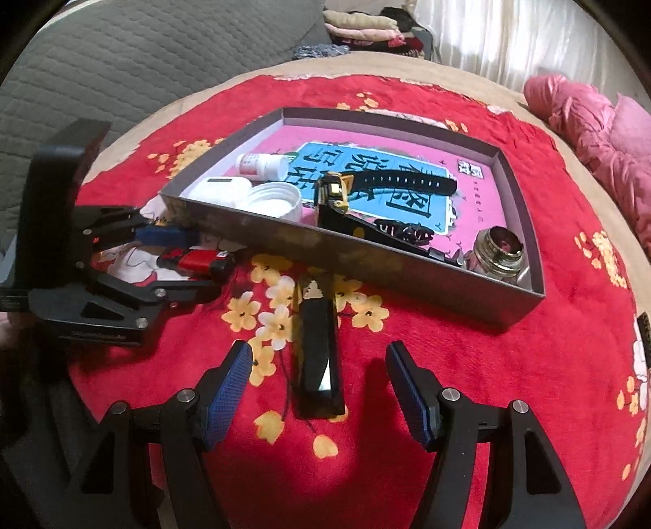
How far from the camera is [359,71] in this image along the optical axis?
0.589 m

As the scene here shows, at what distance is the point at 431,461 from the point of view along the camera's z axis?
0.304ft

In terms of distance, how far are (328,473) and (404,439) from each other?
0.041 meters

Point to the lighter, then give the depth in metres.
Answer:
(195, 261), 0.173 metres

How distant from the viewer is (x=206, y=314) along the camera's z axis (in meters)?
0.155

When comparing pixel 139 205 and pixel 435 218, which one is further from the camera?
pixel 139 205

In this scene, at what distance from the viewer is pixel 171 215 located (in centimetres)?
19.7

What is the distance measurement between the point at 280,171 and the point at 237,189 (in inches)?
1.71

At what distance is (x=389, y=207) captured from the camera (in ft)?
0.623

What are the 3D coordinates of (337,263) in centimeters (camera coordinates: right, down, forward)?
(1.0, -1.0, 15.5)

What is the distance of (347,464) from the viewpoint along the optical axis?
0.318 ft

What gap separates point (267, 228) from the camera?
0.154 metres

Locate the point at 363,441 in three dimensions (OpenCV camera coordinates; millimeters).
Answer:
(21, 80, 104)

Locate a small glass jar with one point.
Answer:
(499, 252)

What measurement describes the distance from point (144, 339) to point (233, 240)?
103 mm

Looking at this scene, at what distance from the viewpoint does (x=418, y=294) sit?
144mm

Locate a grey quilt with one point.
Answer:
(122, 53)

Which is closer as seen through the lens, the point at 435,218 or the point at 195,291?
the point at 195,291

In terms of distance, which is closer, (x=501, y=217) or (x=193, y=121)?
(x=501, y=217)

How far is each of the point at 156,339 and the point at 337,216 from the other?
0.466 ft
